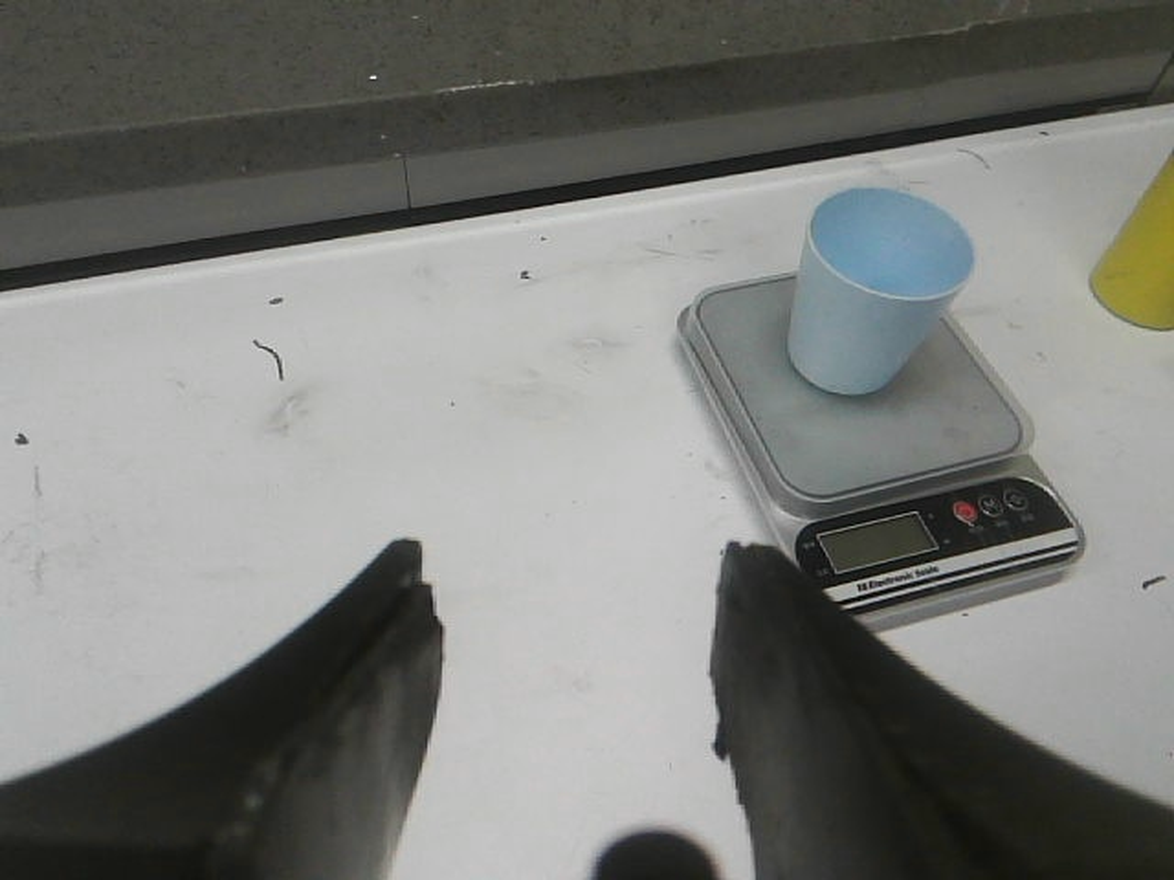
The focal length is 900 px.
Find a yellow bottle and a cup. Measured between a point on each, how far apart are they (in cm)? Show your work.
Yellow bottle: pixel (1130, 279), depth ≈ 54.3 cm
Cup: pixel (886, 261), depth ≈ 44.7 cm
Offset across the image ≈ 17.7 cm
Depth offset = 54.3 − 44.7 = 9.6 cm
Distance = √(offset across the image² + depth offset²) = √(17.7² + 9.6²) = 20.1 cm
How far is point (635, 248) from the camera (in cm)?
57.3
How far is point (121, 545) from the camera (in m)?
0.421
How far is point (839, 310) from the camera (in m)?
0.406
